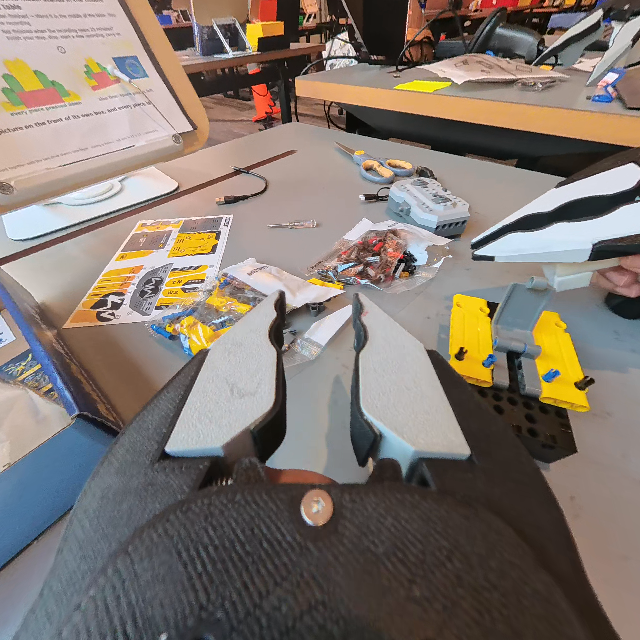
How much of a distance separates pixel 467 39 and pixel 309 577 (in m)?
1.23

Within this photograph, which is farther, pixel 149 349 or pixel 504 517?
pixel 149 349

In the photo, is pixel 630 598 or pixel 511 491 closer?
pixel 511 491

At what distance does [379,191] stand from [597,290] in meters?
0.26

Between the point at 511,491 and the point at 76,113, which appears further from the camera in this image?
the point at 76,113

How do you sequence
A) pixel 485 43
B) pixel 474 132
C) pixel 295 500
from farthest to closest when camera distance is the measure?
1. pixel 485 43
2. pixel 474 132
3. pixel 295 500

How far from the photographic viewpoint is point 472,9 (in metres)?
2.92

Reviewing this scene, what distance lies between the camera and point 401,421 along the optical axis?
0.229 feet

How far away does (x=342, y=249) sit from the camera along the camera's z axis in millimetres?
298

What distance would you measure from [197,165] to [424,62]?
2.220 feet

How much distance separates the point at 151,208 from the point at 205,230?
118 mm

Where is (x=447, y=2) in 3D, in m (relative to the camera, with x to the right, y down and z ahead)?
(1.257, -3.139, 2.655)

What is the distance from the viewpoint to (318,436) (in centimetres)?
17.2

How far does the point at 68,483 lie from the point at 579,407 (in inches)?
10.94

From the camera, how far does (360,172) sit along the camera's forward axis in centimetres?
45.2

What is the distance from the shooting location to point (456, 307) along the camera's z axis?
0.652 feet

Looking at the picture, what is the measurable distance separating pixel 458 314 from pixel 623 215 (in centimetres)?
10.5

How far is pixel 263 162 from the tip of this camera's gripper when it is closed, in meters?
0.46

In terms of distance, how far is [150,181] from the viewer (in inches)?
17.67

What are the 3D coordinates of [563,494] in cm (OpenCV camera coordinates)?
(13.4, 9.5, 14.7)

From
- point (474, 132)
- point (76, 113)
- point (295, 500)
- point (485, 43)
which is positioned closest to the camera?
point (295, 500)

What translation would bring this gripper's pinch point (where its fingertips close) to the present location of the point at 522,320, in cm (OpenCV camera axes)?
(13.3, 1.5, 2.4)

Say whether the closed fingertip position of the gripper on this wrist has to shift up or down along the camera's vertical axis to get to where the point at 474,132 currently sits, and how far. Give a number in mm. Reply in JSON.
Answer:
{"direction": "up", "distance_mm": 315}

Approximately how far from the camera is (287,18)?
334.0 cm

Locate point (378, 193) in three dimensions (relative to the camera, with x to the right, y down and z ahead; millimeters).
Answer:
(87, -187, 398)

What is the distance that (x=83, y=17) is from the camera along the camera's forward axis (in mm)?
305

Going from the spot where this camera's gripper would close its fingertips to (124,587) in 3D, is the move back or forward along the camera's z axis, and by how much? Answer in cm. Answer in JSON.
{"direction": "back", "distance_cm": 11.1}
